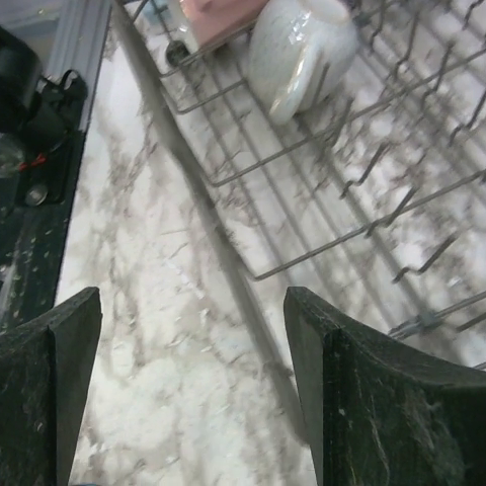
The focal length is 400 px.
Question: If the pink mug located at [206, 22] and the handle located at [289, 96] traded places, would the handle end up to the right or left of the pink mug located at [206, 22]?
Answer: left

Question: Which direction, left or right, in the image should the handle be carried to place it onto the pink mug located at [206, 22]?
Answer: left

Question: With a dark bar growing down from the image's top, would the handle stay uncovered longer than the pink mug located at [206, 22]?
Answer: yes

